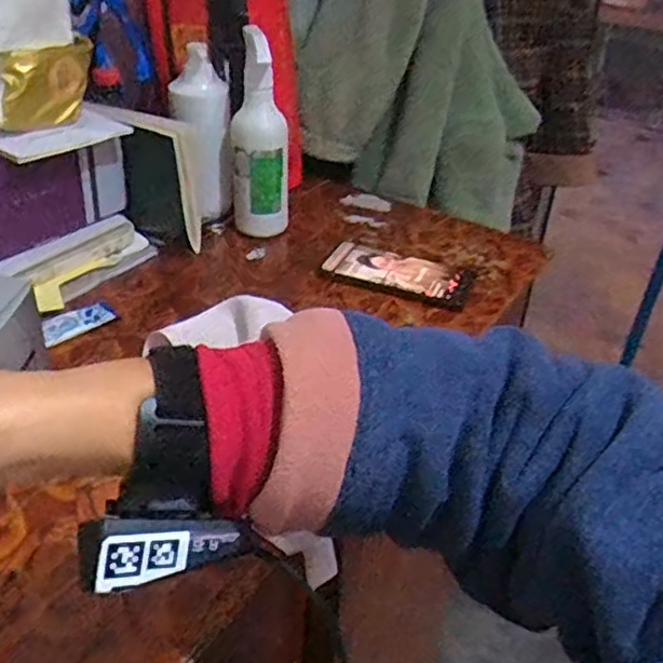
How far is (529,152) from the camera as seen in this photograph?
123.0cm

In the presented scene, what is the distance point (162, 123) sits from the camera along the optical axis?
2.302ft

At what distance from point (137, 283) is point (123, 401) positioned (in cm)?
48.6

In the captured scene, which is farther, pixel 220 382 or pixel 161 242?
pixel 161 242

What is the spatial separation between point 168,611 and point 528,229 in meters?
0.971

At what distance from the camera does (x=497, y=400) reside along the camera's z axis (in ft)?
1.027

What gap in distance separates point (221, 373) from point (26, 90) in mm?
473

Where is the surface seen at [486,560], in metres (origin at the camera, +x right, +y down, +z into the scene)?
(0.073, 0.107, 0.320)

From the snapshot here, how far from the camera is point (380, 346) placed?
0.309m

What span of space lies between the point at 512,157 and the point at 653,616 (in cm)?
87.7

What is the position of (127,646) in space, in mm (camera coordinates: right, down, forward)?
(-119, 184, 399)

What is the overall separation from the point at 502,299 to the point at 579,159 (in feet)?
1.966

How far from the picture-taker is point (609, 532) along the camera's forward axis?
10.45 inches

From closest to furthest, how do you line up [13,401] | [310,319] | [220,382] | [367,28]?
[13,401] → [220,382] → [310,319] → [367,28]

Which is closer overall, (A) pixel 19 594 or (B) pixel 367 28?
(A) pixel 19 594

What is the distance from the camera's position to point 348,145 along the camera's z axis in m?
0.980

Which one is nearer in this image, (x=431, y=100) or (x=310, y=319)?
(x=310, y=319)

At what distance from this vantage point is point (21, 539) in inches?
17.81

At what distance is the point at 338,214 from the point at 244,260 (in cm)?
19.4

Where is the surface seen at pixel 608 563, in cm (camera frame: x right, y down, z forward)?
(10.5, 8.8, 26.0)

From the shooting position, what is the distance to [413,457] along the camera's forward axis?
30.3 cm

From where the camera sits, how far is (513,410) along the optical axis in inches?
12.26

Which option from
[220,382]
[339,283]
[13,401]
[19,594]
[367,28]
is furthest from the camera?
[367,28]
